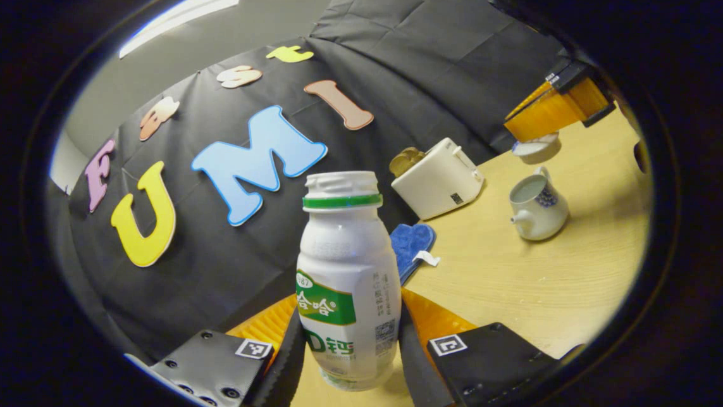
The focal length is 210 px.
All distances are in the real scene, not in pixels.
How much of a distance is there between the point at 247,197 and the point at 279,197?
95mm

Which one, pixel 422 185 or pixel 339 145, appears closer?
pixel 422 185

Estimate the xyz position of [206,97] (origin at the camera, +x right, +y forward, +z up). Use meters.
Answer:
(-0.656, 0.564, 0.527)

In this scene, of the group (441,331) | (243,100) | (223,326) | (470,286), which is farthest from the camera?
(243,100)

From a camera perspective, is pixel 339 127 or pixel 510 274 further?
pixel 339 127

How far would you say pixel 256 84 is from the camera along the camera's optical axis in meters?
0.639

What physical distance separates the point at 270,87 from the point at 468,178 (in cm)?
82.4

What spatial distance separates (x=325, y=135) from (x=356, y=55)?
1.846 ft

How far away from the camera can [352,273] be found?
84mm

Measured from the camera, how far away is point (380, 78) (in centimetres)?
75.1

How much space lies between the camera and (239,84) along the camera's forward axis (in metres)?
0.618

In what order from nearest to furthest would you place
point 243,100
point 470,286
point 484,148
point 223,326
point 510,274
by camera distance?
point 510,274, point 470,286, point 223,326, point 243,100, point 484,148

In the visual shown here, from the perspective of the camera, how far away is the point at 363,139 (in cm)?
69.7

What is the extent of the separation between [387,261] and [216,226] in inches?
22.17

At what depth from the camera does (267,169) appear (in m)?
0.547

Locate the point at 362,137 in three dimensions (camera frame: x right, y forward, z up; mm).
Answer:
(8, 699, 273)

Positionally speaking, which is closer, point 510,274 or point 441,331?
point 441,331

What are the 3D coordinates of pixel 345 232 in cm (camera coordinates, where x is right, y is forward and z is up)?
(-0.7, 9.0, -1.5)

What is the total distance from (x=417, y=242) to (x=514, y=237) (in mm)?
241

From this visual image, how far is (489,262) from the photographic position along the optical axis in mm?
243

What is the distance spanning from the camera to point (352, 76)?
30.70 inches

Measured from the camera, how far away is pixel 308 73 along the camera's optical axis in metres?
0.736

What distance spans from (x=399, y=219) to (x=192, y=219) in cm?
65.3
